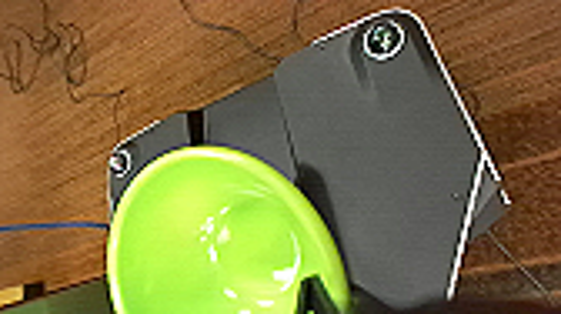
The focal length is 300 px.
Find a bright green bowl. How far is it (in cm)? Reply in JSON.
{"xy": [222, 238], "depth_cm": 15.9}
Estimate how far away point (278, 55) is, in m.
0.798
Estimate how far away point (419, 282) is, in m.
0.353
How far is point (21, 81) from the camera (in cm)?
126.5
